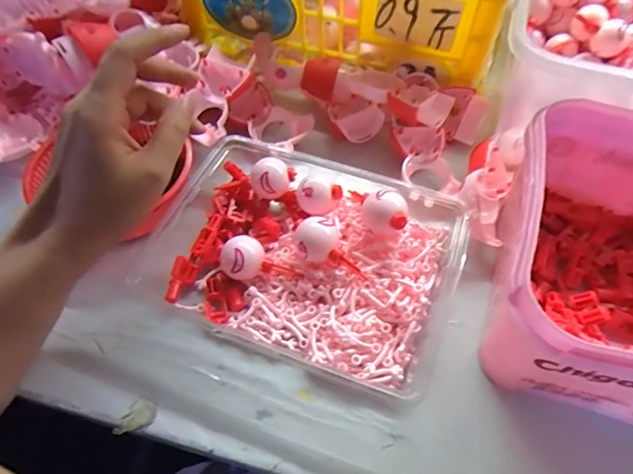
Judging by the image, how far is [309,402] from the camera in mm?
302

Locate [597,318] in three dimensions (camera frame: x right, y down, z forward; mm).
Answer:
(196, 57, 299)

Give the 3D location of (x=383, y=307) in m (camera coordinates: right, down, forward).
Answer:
(0.049, 0.052, 0.314)

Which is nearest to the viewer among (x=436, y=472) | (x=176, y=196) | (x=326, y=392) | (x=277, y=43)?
(x=436, y=472)

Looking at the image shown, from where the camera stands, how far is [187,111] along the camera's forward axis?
287 mm

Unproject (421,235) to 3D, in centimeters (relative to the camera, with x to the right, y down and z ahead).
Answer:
(8.4, -0.1, 34.4)

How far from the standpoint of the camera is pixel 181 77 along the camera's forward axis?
296 mm

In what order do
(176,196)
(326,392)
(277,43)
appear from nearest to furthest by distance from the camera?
(326,392)
(176,196)
(277,43)

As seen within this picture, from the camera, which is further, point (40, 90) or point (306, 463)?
point (40, 90)

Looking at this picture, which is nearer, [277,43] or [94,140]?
[94,140]

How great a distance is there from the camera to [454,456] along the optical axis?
279mm

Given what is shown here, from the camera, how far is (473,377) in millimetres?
307

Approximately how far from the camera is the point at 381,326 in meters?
0.31

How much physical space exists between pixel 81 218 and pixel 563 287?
0.35 m

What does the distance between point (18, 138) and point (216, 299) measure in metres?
0.27

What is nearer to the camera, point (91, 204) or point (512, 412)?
point (91, 204)

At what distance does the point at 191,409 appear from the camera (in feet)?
0.98

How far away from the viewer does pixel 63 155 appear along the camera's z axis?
25.5 centimetres

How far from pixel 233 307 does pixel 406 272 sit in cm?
13.6

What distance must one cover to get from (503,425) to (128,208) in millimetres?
283

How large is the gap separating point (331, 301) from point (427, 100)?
225 mm

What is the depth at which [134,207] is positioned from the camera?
0.27 meters

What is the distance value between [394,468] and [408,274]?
0.13 meters
